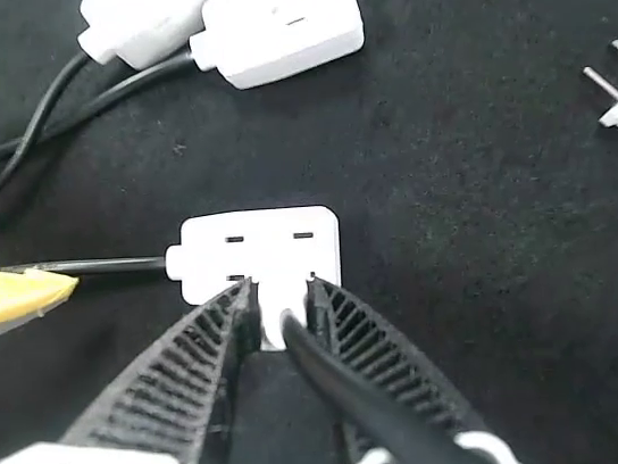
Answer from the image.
Measured from the camera, the closer of pixel (9,293) and pixel (584,101) is pixel (9,293).
Pixel (584,101) and pixel (42,157) are 19.2 centimeters apart.
The Euclidean distance from pixel (325,22) to pixel (336,210) measures 6.1 centimeters.
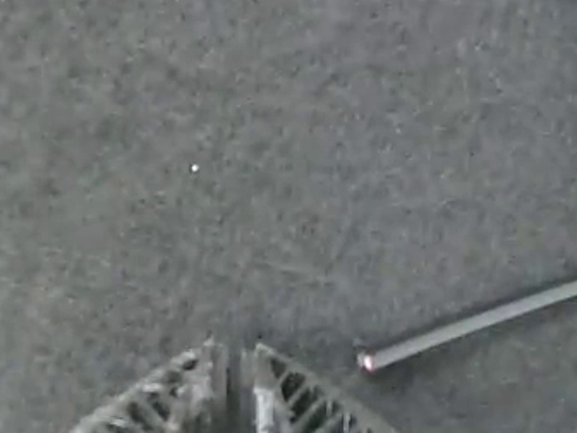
Pixel (402,64) and pixel (546,93) are 2.8 centimeters apart.
The Euclidean distance from pixel (55,375) to pixel (249,182) measures 4.8 centimeters.
